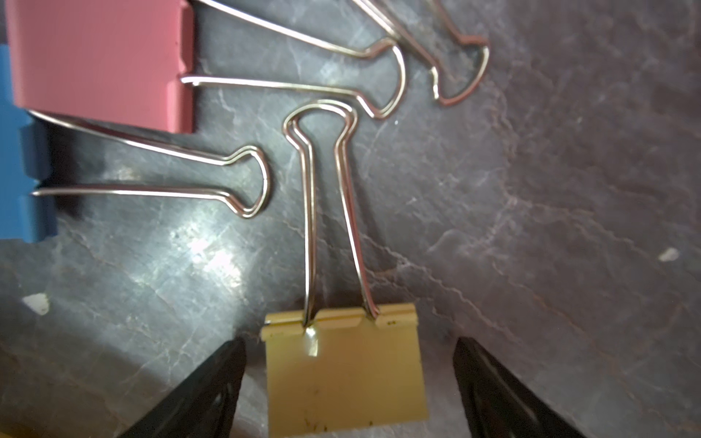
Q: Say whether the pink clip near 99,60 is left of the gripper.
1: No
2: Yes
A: 2
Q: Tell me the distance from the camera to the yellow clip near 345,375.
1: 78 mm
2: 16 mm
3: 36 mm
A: 1
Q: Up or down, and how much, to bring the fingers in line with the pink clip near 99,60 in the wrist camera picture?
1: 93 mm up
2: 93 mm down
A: 1
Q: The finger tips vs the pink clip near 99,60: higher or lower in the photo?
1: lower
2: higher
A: 1
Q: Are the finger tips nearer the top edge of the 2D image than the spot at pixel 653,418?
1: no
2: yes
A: 2
